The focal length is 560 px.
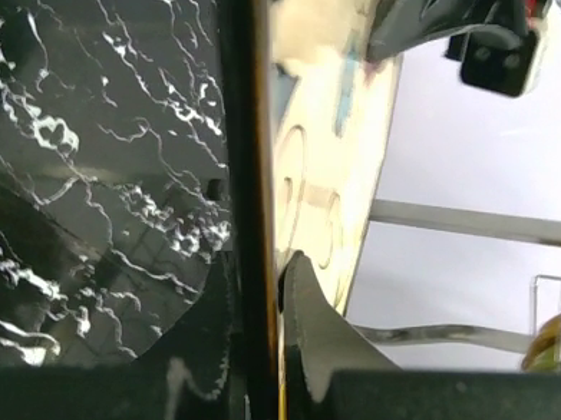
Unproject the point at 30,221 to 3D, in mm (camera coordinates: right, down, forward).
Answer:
(-173, 8, 385)

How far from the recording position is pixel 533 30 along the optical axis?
0.30m

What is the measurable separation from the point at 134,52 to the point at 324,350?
42.1cm

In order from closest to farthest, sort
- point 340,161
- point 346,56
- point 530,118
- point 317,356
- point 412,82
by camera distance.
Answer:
1. point 317,356
2. point 346,56
3. point 340,161
4. point 530,118
5. point 412,82

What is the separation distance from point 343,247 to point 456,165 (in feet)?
2.20

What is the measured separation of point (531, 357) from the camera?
479mm

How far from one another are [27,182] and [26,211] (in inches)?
0.77

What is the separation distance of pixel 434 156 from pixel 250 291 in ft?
2.73

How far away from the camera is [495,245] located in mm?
780

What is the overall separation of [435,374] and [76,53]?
419 millimetres

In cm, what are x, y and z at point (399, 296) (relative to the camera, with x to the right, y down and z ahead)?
(16.7, 12.1, 79.7)

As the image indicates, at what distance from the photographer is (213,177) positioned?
0.58 m

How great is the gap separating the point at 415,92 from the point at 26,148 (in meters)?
0.72

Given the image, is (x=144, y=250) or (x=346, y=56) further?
(x=144, y=250)

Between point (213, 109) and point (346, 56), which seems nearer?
point (346, 56)

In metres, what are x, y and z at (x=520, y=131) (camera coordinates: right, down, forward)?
(0.362, -0.119, 0.847)

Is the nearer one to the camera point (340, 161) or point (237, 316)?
point (237, 316)

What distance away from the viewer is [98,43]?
419 mm

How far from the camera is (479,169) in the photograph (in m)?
0.84

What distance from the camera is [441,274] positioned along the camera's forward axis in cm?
78.9

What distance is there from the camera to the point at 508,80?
32.6 centimetres

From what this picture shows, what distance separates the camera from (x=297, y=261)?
13.6 centimetres

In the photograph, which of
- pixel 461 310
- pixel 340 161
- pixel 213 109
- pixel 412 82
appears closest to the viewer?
pixel 340 161
